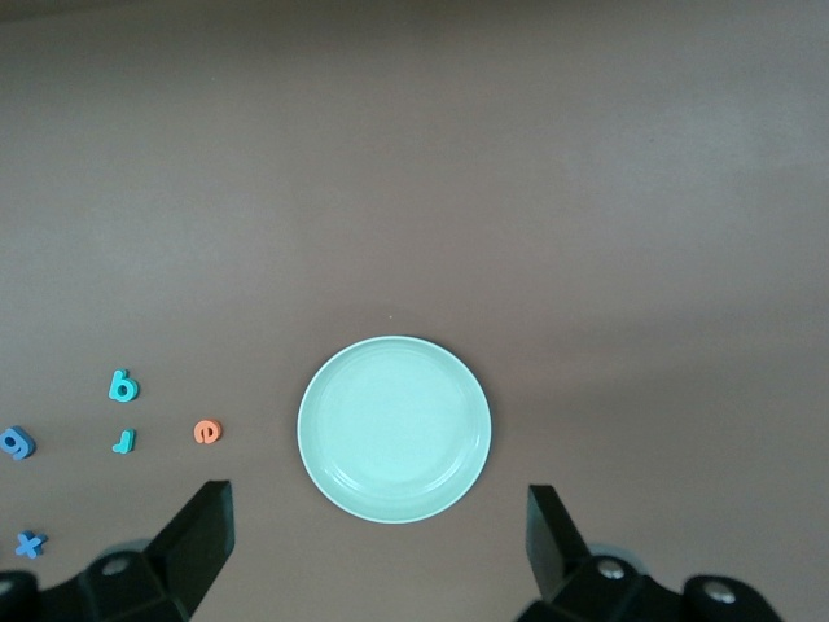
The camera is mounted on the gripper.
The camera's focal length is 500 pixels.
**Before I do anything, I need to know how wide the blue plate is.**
7.8 inches

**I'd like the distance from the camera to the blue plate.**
21.0 inches

